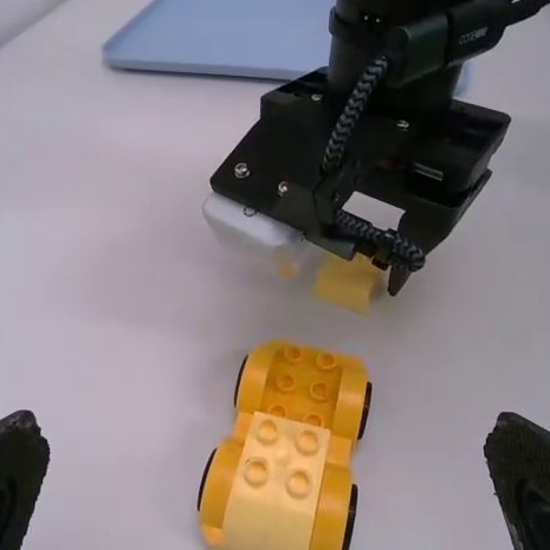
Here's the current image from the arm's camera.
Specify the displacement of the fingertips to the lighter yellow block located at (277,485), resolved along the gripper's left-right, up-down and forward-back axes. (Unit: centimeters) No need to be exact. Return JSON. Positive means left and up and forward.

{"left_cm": -1, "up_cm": -7, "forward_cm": 5}

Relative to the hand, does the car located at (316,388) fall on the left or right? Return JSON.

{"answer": "right"}

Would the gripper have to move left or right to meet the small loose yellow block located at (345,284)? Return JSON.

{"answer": "right"}

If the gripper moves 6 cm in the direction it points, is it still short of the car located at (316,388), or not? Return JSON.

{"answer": true}

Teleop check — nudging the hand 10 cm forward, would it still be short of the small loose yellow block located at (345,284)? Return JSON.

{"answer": true}

